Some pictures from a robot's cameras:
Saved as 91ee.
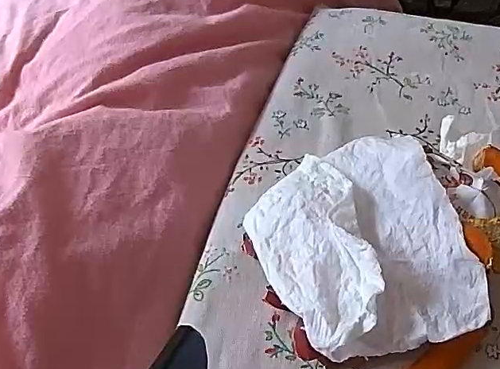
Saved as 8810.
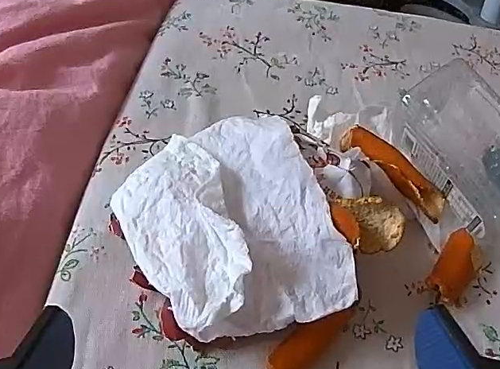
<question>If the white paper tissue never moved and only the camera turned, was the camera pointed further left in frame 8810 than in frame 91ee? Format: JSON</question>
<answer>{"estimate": "no"}</answer>
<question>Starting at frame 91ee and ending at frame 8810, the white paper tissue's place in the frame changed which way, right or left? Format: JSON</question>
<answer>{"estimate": "left"}</answer>
